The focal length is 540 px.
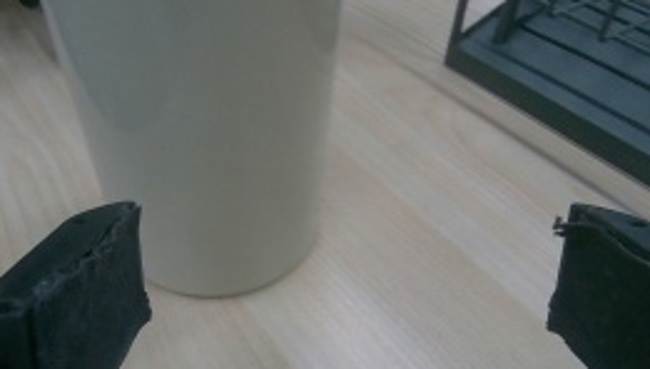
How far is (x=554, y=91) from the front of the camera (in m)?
0.265

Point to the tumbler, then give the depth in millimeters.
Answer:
(195, 81), 127 millimeters

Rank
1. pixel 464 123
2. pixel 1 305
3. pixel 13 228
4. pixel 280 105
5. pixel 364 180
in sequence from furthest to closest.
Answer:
1. pixel 464 123
2. pixel 364 180
3. pixel 13 228
4. pixel 280 105
5. pixel 1 305

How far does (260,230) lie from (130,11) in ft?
0.251

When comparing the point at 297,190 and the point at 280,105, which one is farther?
the point at 297,190

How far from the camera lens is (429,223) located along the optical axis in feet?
0.718

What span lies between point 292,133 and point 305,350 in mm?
71

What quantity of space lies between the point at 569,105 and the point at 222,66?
189 millimetres

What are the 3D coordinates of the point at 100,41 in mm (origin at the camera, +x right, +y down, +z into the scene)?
(-52, -33, 122)

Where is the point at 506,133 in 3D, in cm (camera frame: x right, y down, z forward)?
(8.8, -2.5, 26.6)

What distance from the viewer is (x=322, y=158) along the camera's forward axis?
0.572 ft

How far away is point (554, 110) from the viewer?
261 millimetres

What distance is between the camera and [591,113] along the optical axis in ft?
0.833

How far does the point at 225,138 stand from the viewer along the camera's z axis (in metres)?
0.140

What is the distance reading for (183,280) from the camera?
176mm

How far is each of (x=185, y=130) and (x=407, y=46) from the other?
21.7 cm

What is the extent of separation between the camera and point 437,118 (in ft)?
0.893

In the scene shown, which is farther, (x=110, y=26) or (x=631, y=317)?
(x=110, y=26)
